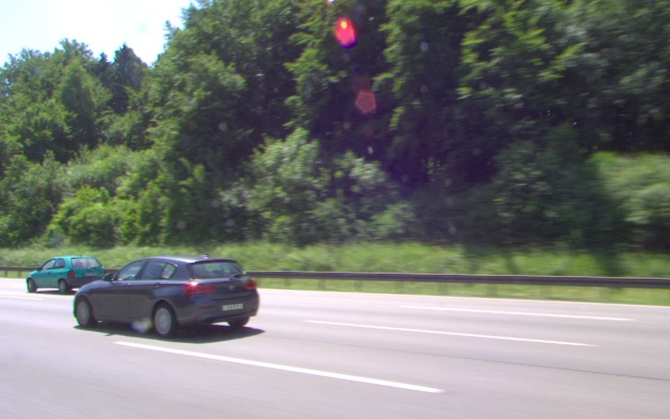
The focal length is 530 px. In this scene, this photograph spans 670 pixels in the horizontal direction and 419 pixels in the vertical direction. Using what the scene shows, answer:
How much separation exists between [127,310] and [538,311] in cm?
959

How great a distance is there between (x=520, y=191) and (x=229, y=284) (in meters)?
17.9

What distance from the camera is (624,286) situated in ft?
50.2

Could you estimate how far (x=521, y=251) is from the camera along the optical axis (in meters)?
22.6

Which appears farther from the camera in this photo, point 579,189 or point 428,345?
point 579,189

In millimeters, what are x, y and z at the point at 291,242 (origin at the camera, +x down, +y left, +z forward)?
(1901, 2510, 31624)

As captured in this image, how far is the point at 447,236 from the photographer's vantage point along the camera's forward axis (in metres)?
25.6

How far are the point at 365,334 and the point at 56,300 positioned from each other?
12846 mm

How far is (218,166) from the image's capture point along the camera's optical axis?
3888 cm

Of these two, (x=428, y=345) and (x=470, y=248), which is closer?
(x=428, y=345)

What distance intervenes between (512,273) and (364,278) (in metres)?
6.16

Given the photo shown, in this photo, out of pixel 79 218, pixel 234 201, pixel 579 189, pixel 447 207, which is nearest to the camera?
pixel 579 189

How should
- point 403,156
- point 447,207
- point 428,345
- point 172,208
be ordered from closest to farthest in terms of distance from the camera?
1. point 428,345
2. point 447,207
3. point 403,156
4. point 172,208

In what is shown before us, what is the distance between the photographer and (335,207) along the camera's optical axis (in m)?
29.4

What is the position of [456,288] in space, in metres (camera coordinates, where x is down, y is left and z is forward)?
(3.21, -5.10, 21.61)

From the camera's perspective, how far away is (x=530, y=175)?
23126 millimetres

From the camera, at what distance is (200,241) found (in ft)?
121

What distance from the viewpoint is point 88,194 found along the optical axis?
51.6m

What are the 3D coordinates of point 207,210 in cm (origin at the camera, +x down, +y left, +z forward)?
(11, 844, 3711)

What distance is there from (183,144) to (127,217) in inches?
314

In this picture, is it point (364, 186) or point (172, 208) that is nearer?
point (364, 186)

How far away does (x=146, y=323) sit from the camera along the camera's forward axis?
397 inches

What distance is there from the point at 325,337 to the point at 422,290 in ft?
44.7
